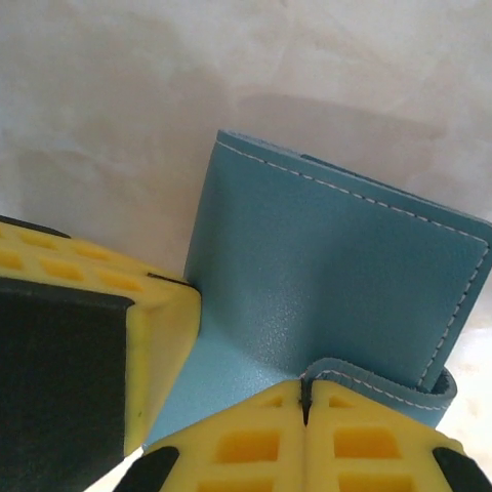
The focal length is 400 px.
In 3D, how far are the fingertips from the card holder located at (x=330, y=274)?
approximately 0.030 m

